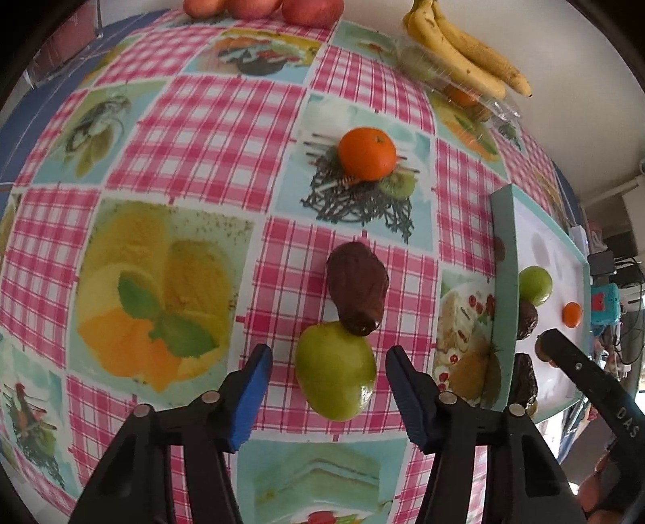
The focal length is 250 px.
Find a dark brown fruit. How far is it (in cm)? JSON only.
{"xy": [357, 292], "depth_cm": 10.5}
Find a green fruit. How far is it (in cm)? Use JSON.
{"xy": [333, 377], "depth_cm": 10.1}
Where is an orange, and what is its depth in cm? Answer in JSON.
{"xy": [367, 153], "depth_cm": 13.4}
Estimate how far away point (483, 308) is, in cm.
17.7
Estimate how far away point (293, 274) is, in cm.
13.8
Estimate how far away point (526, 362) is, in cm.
16.0
